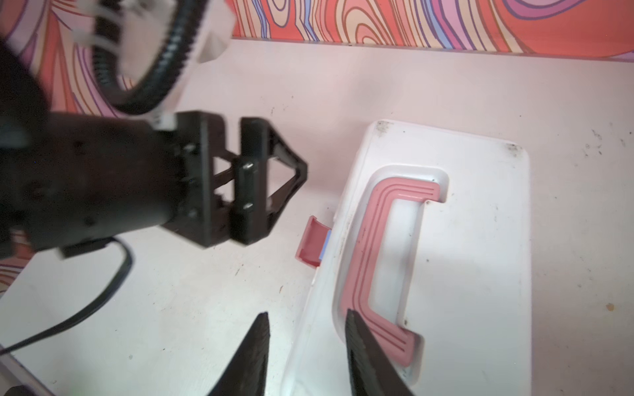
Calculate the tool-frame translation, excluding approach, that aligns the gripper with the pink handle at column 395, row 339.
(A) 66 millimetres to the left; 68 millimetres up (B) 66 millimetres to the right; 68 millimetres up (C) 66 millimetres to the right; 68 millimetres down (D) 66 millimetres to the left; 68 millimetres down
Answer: C
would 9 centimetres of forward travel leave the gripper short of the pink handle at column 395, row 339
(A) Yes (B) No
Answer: B
